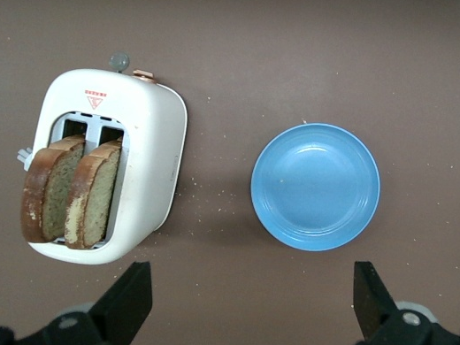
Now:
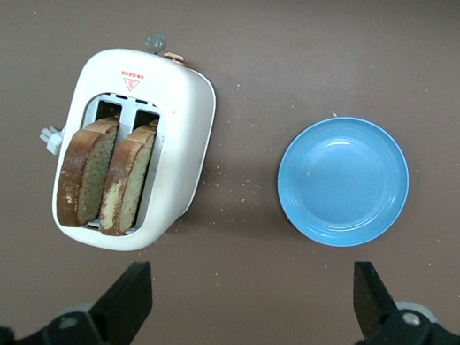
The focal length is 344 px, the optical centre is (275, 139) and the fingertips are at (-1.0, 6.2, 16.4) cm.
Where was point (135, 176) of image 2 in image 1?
[99, 191]
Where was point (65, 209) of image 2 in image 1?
[30, 225]
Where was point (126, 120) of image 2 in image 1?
[91, 137]
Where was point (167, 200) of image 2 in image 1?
[136, 212]
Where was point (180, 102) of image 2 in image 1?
[143, 117]
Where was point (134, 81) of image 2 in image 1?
[98, 99]
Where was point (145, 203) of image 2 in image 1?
[113, 217]
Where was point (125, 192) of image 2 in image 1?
[87, 206]
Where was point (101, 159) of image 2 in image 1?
[66, 176]
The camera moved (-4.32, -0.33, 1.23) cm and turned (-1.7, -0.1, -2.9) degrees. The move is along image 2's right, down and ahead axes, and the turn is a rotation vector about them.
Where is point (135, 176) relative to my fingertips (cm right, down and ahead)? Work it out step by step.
Match in image 1: (99, 191)
Lens distortion: small
With the camera's turn undone = (99, 191) rotated by (1.7, 0.1, 2.9) degrees = (98, 172)
Disparity in x = 98 - 135 = -37 px
Pixels from centre = 98 - 275 = -177 px
Depth = (focal length × move right - pixels from centre × move ahead) / disparity = (344 × (-4.32) - (-177) × 1.23) / (-37) = (-1486.08 - (-217.71)) / (-37) = -1268.37 / (-37) = 34.3 cm
Right of the camera ≈ -14.1 cm
Down from the camera ≈ 3.8 cm
Offset = (right, down, depth) - fingertips = (-14.1, 3.8, 34.3) - (-1.0, 6.2, 16.4) = (-13.1, -2.4, 17.9) cm
Is that point where the fingertips would close? no
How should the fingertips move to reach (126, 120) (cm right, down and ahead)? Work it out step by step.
Match in image 1: (91, 137)
Lens distortion: small
With the camera's turn undone = (91, 137) rotated by (1.7, 0.1, 2.9) degrees = (92, 118)
Disparity in x = 92 - 126 = -34 px
Pixels from centre = 92 - 275 = -183 px
Depth = (focal length × move right - pixels from centre × move ahead) / disparity = (344 × (-4.32) - (-183) × 1.23) / (-34) = (-1486.08 - (-225.09)) / (-34) = -1260.99 / (-34) = 37.1 cm
Right of the camera = (x - centre x) × depth / focal length = (126 - 275) × 37.1 / 344 = -16.1 cm
Down from the camera = (y - centre y) × depth / focal length = (120 - 139) × 37.1 / 344 = -2.0 cm
Offset = (right, down, depth) - fingertips = (-16.1, -2.0, 37.1) - (-1.0, 6.2, 16.4) = (-15.1, -8.2, 20.7) cm
Is that point where the fingertips would close? no
